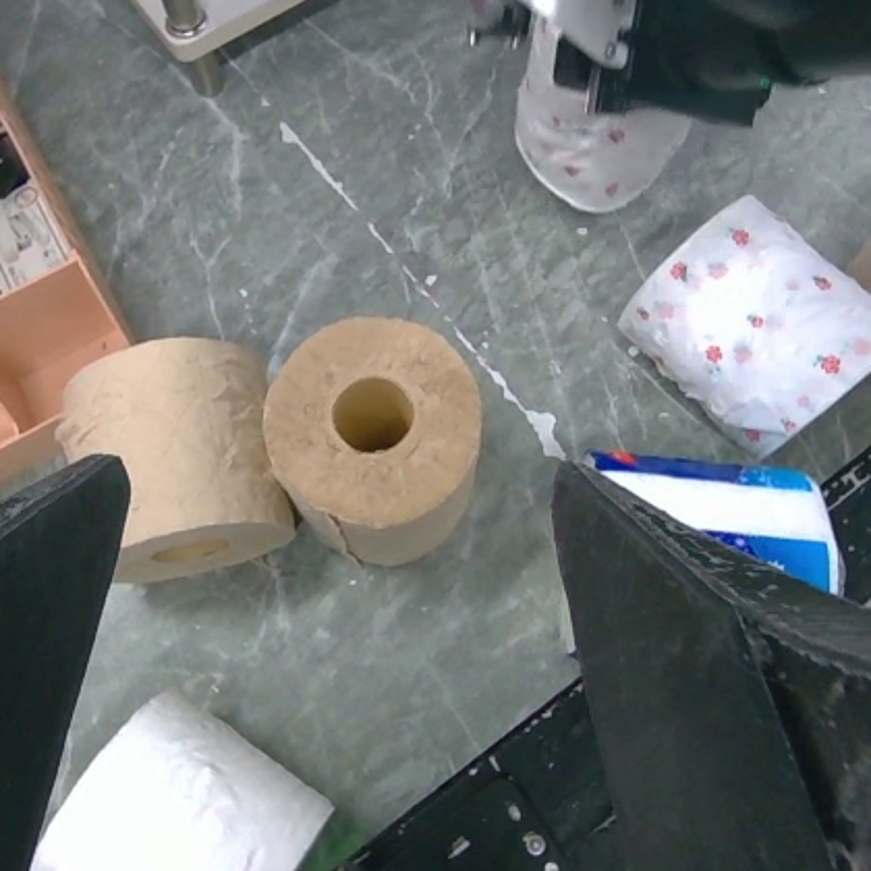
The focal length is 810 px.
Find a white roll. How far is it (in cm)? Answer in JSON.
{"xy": [179, 797], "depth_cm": 35.7}
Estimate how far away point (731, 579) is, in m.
0.089
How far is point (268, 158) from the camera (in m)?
0.602
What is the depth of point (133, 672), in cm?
47.0
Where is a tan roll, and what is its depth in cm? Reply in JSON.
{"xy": [374, 405], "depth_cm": 43.4}
